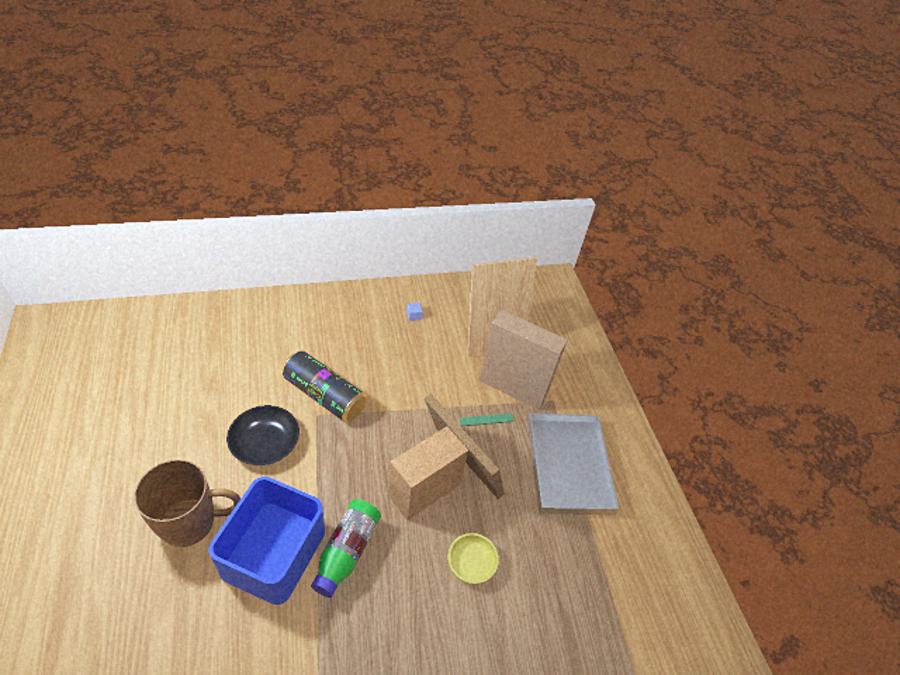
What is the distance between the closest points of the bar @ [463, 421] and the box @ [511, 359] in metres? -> 0.031
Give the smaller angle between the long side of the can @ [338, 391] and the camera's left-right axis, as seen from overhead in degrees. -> 36
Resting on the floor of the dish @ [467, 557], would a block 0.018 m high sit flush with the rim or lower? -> no
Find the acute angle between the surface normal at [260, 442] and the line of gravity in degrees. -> 0
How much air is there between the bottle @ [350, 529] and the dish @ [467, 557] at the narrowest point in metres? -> 0.101
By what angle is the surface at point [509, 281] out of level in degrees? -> 76
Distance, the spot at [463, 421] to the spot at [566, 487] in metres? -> 0.185
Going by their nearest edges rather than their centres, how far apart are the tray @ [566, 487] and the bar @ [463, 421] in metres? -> 0.023
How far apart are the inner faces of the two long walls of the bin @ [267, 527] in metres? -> 0.090
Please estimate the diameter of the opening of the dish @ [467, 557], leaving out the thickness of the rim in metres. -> 0.061
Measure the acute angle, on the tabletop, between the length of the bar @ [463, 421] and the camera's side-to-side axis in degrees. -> 10
